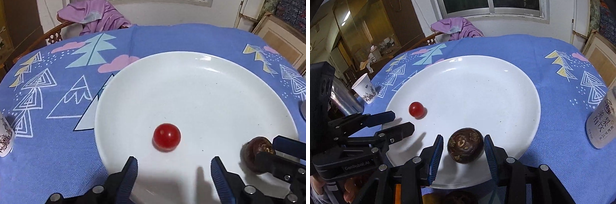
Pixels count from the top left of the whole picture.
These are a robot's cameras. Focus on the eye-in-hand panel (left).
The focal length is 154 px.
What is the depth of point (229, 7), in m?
1.001
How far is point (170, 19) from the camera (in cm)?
103.8
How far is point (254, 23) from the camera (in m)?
1.122
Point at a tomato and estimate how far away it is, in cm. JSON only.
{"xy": [167, 137], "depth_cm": 14.4}
